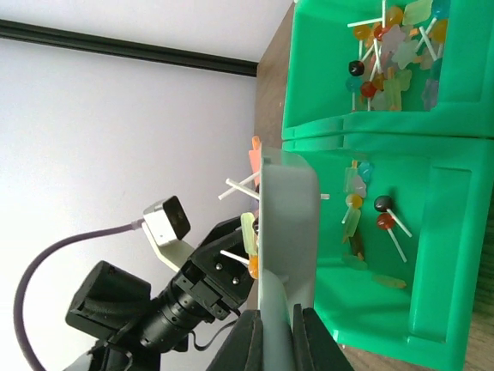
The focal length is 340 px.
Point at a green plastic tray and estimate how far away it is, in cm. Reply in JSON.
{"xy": [439, 178], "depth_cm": 16.0}
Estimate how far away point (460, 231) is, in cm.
15.5
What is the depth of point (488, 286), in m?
0.187
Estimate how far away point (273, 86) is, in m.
0.672
